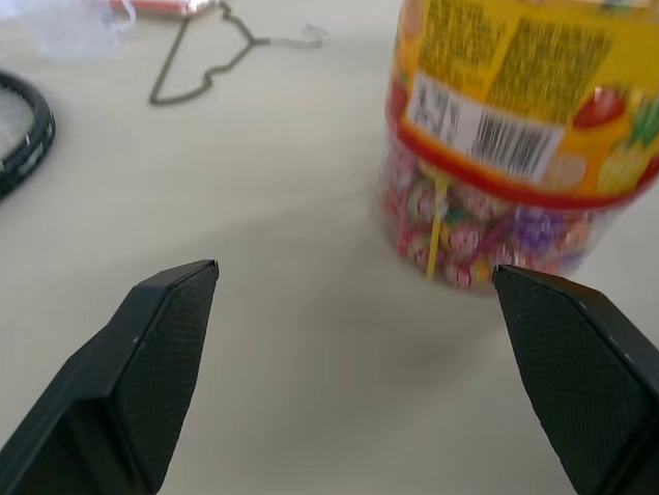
From where the picture was taken, the point at 528,242 is about 18.5 centimeters away.
The distance of the point at 506,142 from the point at 528,242 is about 5.6 centimeters.
Of the point at 468,265 and the point at 503,112, nearest the camera position is the point at 503,112.
In this photo, of the point at 573,441 and the point at 506,142, the one closer to the camera is the point at 573,441.
The estimated distance from the point at 503,112 to the point at 579,140 is 2.7 centimeters.
The camera's distance to the point at 600,23 comes out to 11.5 centimeters.
The direct distance between the point at 468,265 and the point at 573,441 works out to 14.5 centimeters.
